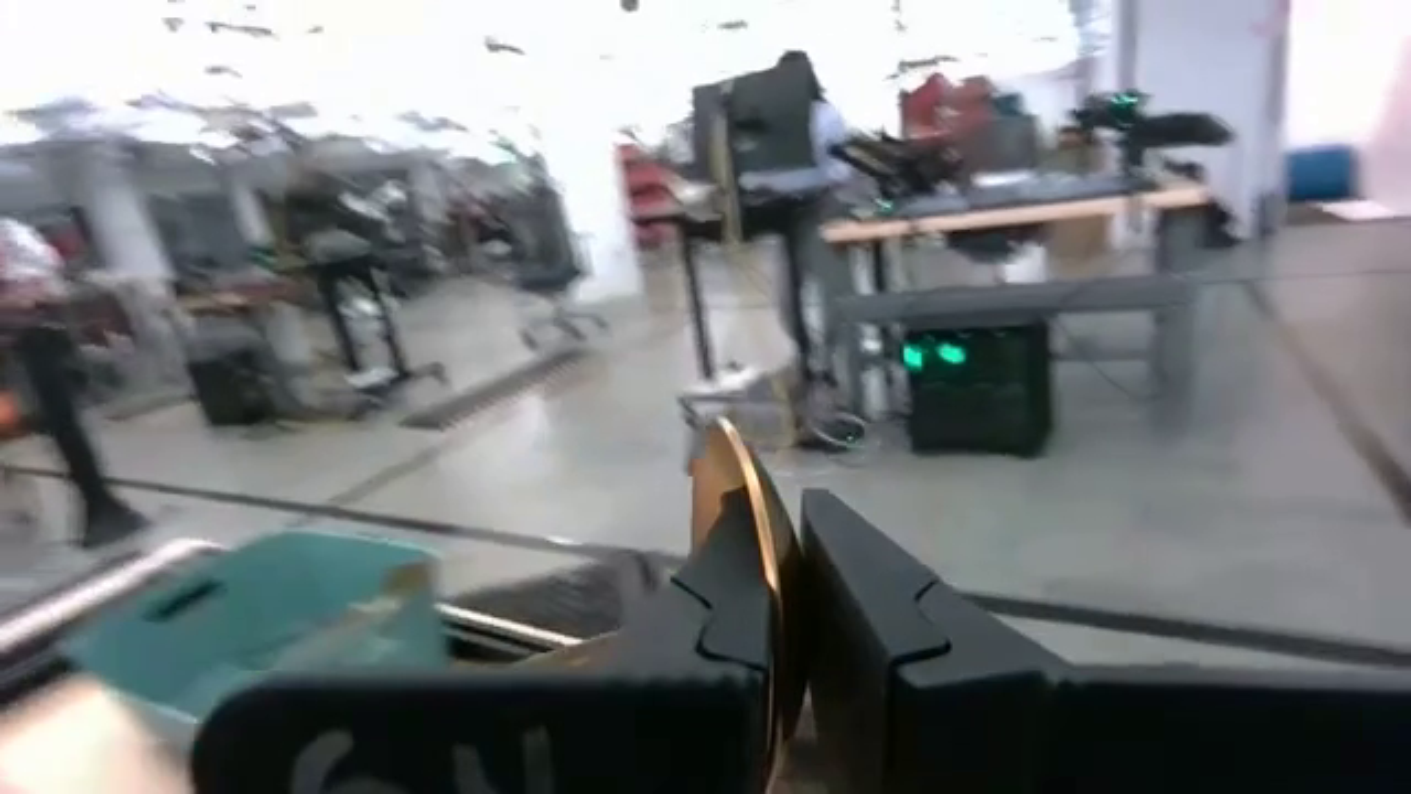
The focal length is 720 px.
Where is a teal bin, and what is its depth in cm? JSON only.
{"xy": [316, 598], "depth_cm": 55.0}
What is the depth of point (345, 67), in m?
4.768
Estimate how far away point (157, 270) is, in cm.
446.8
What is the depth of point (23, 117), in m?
4.026
